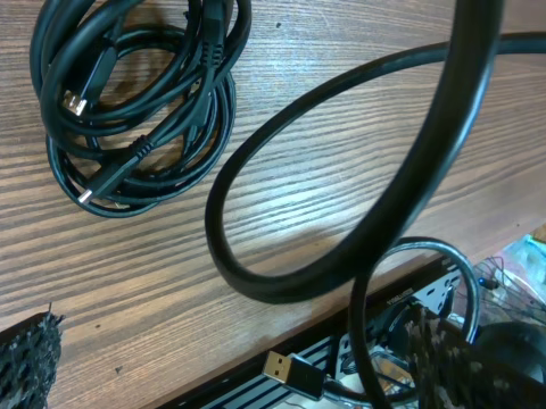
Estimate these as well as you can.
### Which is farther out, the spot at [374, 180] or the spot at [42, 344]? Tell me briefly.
The spot at [374, 180] is the farther one.

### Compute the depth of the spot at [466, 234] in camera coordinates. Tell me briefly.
Around 528 mm.

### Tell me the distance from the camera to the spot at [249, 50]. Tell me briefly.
224 mm from the camera.

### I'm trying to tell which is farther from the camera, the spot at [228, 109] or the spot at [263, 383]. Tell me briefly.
The more distant is the spot at [263, 383].

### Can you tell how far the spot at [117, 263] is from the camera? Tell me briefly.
Depth: 221 mm.

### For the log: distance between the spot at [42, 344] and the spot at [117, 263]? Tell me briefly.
Around 145 mm.

